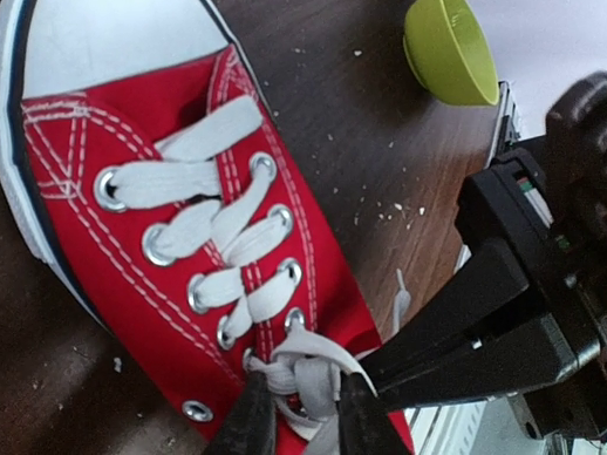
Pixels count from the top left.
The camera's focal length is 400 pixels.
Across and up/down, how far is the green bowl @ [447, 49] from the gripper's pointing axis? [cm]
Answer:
Right: 10 cm, up: 7 cm
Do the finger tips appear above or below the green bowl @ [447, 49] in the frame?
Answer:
Below
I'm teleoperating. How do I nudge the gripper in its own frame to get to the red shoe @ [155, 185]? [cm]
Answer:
Left: 3 cm, up: 5 cm, forward: 1 cm
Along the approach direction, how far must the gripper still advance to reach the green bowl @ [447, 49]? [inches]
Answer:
8 in
